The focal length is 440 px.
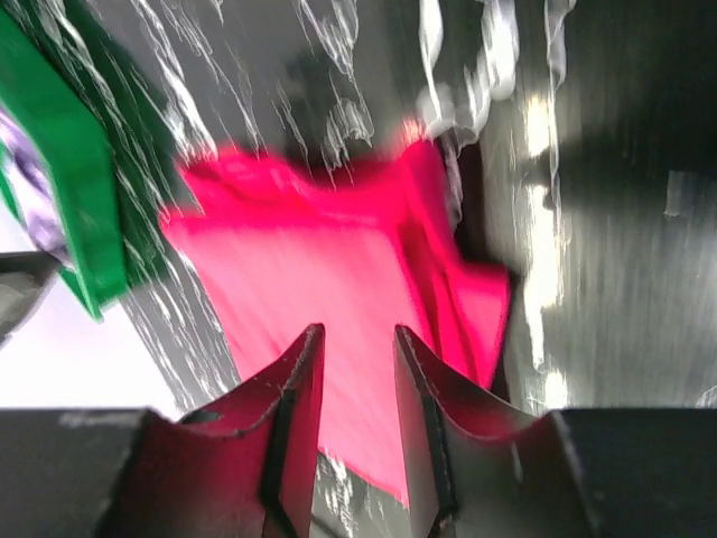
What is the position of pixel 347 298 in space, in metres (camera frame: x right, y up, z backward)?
(-0.007, -0.012, -0.216)

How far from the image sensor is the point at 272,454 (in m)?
0.065

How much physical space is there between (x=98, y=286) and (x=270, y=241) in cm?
46.4

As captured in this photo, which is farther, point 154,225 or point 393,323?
point 154,225

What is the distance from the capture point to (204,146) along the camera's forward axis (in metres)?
0.299

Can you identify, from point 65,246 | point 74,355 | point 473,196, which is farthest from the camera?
point 74,355

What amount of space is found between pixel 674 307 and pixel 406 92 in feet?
0.405

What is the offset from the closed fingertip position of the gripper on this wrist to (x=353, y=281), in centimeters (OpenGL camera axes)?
(-0.3, 1.6, -5.6)

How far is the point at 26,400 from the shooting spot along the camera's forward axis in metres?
0.733

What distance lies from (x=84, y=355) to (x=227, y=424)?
87.2 centimetres

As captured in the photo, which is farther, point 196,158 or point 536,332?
point 196,158

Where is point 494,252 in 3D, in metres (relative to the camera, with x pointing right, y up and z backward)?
(0.055, 0.009, -0.182)

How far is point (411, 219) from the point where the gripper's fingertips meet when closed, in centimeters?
4.9

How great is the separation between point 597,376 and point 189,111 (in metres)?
0.282

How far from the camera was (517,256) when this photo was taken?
17.6 cm

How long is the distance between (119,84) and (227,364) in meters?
0.314

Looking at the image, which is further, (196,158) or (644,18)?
(196,158)

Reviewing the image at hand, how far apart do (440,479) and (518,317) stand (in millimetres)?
140

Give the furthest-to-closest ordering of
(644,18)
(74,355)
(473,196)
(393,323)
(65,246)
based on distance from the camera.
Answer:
(74,355) → (65,246) → (393,323) → (473,196) → (644,18)

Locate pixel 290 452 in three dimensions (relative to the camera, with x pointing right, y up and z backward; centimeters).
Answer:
(-1.3, -3.2, -7.7)

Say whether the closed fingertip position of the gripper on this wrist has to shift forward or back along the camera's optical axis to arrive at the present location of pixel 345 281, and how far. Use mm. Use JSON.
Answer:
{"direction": "forward", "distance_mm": 61}

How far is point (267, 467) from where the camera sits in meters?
0.062

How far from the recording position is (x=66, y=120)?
0.386m

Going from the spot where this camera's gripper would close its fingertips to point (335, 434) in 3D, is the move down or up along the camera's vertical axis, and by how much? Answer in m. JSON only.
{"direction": "down", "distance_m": 0.095}

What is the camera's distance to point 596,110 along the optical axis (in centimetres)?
13.1

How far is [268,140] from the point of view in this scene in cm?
24.8

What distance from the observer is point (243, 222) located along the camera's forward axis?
0.817 feet
